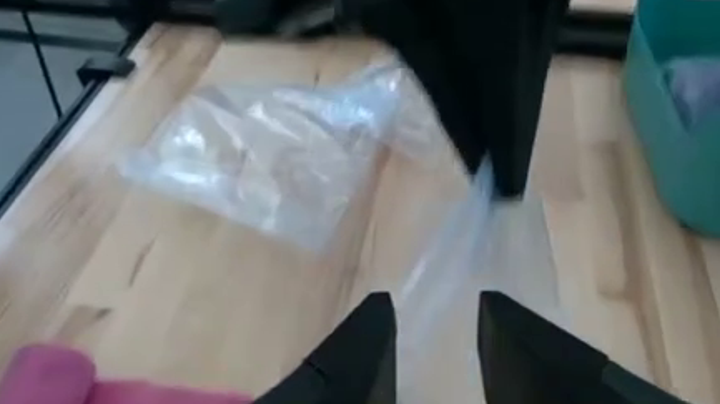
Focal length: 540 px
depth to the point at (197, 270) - 425 mm
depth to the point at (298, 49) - 638 mm
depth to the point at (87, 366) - 343 mm
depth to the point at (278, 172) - 459 mm
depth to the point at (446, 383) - 356 mm
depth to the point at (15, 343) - 385 mm
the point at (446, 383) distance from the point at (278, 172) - 219 mm
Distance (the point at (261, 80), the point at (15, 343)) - 341 mm
